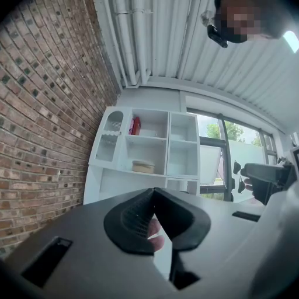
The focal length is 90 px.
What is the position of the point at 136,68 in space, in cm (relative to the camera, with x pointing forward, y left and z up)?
(118.0, 23.1, 138.4)

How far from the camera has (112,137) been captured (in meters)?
0.790

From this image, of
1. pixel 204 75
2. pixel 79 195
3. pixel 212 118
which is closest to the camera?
pixel 79 195

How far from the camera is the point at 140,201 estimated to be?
0.079 meters

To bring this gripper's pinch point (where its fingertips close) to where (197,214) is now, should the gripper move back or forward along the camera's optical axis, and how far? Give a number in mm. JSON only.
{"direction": "back", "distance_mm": 58}

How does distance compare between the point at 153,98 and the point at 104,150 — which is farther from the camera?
the point at 153,98

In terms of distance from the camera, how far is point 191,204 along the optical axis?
0.067 m

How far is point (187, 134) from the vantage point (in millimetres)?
1026

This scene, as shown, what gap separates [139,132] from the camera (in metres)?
1.045

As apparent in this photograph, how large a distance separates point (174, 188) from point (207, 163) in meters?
0.943

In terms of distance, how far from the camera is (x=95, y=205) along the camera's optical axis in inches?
2.58

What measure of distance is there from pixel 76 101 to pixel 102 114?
453 mm

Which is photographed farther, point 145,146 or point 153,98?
point 153,98

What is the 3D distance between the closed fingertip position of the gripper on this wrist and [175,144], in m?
0.761

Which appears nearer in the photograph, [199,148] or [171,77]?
[199,148]

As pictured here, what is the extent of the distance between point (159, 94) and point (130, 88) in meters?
0.561

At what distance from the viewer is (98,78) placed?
29.78 inches

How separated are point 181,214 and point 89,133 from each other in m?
1.060

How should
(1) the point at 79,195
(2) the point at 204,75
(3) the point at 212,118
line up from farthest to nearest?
1. (3) the point at 212,118
2. (2) the point at 204,75
3. (1) the point at 79,195

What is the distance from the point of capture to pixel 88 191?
706 mm

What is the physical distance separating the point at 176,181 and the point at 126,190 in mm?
582

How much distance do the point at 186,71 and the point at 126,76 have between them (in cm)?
104.6

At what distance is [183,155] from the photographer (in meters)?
0.971

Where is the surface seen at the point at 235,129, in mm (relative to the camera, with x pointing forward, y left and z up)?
(1590, -2087, 485)

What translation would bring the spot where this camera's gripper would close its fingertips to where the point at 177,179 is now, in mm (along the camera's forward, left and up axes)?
(566, -215, -196)

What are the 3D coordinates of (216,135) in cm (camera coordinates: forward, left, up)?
(154.1, -140.2, 28.2)

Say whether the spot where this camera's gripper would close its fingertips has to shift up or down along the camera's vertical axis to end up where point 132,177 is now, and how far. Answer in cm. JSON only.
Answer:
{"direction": "down", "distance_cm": 27.6}
